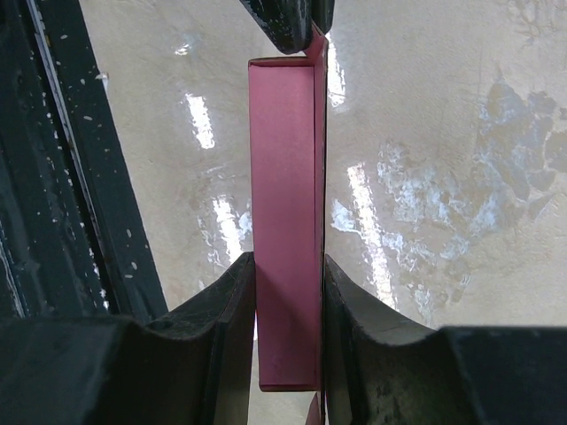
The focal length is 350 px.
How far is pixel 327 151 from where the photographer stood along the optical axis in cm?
24.4

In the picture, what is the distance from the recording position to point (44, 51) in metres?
0.247

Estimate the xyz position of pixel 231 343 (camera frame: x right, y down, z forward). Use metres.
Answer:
(-0.013, 0.028, 0.076)

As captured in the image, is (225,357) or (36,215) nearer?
(225,357)

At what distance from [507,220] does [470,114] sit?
0.256 feet

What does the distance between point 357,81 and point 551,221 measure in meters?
0.168

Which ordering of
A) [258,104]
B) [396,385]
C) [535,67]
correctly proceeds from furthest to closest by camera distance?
[535,67], [258,104], [396,385]

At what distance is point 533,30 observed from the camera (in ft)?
0.763

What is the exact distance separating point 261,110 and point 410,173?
6.07 inches

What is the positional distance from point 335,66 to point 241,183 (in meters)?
0.104

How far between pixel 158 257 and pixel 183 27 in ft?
0.537

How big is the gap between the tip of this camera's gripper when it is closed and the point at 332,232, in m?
0.104

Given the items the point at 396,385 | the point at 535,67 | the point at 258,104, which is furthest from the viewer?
the point at 535,67

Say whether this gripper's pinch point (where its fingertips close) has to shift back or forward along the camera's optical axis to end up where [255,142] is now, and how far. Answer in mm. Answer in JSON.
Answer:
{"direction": "back", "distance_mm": 26}

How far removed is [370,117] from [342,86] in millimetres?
29

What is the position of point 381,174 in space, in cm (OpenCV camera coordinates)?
(6.4, -3.0, 24.4)

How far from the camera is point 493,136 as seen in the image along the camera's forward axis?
23.9 centimetres

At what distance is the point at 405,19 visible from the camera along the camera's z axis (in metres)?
0.235

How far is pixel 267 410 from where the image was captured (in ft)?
0.855

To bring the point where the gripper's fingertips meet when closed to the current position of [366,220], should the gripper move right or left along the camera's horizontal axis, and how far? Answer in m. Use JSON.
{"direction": "right", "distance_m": 0.055}

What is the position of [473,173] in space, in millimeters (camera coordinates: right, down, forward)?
(128, -31, 241)

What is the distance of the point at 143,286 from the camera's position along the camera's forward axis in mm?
259

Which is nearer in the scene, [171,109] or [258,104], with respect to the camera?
[258,104]

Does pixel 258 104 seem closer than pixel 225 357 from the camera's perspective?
No

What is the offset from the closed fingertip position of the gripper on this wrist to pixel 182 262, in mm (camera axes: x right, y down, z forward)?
(-77, 15, 105)

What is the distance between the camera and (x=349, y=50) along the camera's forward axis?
238mm

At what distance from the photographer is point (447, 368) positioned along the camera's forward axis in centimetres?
3.2
